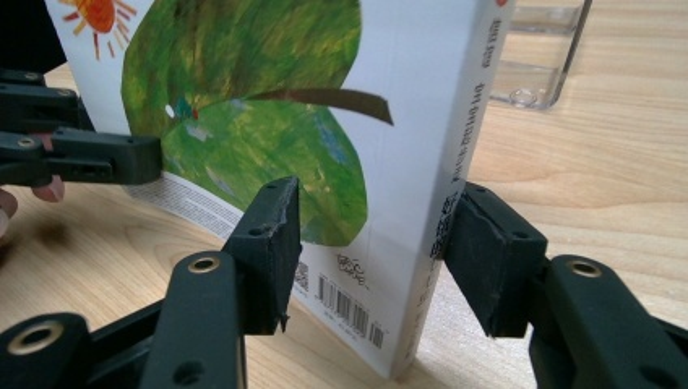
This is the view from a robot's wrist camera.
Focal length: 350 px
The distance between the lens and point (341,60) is 7.6 centimetres.
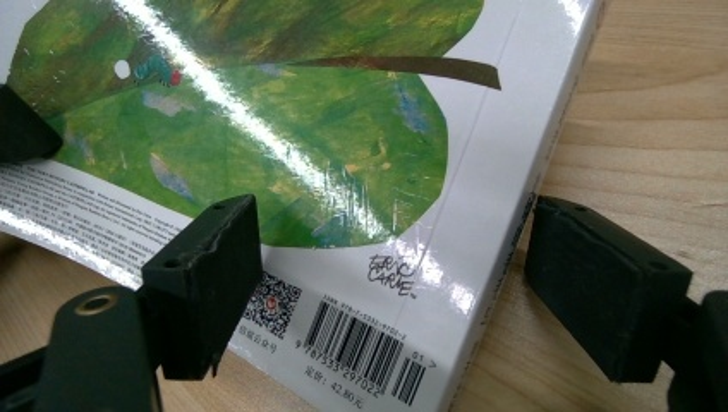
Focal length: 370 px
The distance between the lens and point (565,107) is 8.7 centimetres.
